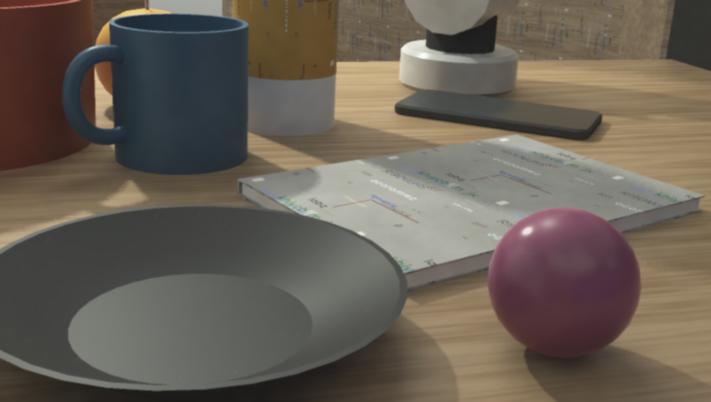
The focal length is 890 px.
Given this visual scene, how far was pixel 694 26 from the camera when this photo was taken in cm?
98.5

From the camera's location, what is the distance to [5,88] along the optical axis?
20.14 inches

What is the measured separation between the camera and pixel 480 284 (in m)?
0.401

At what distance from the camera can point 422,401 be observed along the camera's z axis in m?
0.306

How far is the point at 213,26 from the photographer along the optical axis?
1.903 feet

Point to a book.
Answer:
[464,199]

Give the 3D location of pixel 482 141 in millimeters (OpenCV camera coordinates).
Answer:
(86, -40, 600)

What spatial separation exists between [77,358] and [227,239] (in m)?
0.104

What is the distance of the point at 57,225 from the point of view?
382 millimetres

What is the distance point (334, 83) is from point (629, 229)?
0.840 feet

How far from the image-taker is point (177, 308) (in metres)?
0.355

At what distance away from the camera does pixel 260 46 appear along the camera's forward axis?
2.005 ft

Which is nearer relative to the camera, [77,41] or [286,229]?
[286,229]

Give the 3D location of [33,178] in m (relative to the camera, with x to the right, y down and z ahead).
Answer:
(-0.187, -0.013, 0.514)

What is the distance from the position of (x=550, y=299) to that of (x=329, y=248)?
0.111m

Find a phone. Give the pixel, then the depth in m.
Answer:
(501,114), 0.687 m

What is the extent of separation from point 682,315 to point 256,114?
343 mm

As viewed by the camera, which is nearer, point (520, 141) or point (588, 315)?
point (588, 315)

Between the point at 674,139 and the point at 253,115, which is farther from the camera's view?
the point at 674,139

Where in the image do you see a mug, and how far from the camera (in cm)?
(170,93), 51.6 cm

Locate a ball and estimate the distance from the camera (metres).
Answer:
[564,282], 0.309 metres
